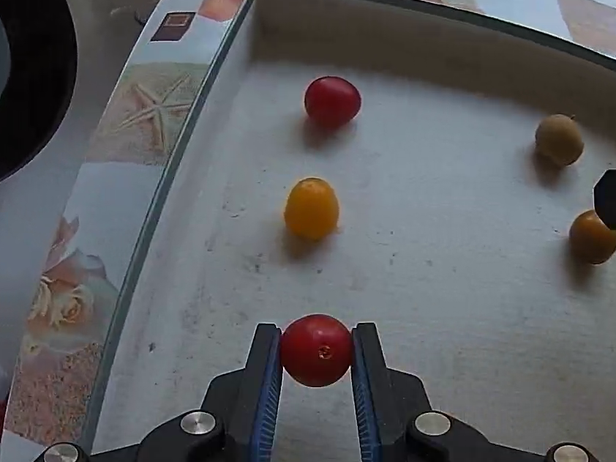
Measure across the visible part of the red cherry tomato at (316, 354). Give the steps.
Real size ≈ 1.9 cm
Endpoints: (316, 314), (316, 386)
Size in pixels = 386 - 314 = 72 px
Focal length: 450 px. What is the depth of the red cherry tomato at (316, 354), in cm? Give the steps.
Depth = focal length × real size / size in pixels = 450 × 1.9 / 72 = 11.9 cm
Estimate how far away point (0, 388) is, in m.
0.57
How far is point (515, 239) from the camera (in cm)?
17.6
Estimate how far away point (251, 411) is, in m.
0.08
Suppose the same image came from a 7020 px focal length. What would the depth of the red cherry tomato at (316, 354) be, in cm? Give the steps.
Depth = focal length × real size / size in pixels = 7020 × 1.9 / 72 = 185.2 cm
